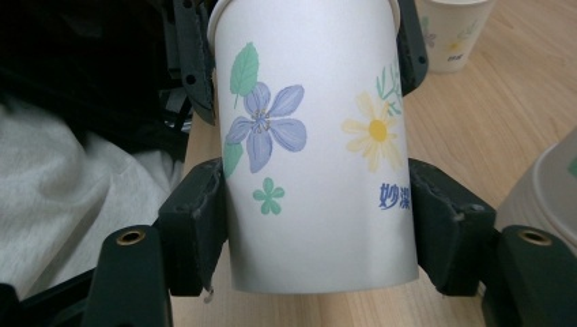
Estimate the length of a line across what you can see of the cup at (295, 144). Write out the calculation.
Real size ~ 4.8 cm
Endpoints: (222, 150), (404, 137)
Size in pixels = sqrt((404 - 222)**2 + (150 - 137)**2) = 182 px
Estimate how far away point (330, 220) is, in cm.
6.8
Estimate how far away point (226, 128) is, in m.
0.081
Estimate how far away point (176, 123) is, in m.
0.362
